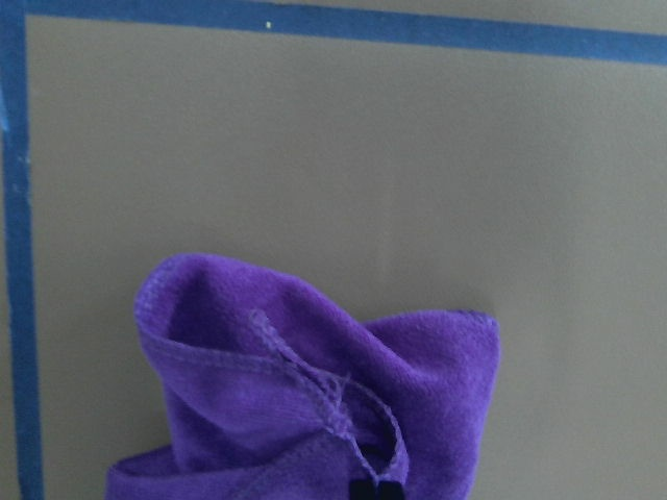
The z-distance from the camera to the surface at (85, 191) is 17.5 cm.
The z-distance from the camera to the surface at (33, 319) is 18.2 cm.
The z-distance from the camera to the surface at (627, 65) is 17.4 cm.
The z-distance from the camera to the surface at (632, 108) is 17.7 cm.
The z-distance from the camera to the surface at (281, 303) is 17.1 cm.
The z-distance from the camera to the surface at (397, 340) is 17.2 cm.
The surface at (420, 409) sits 16.0 cm from the camera.
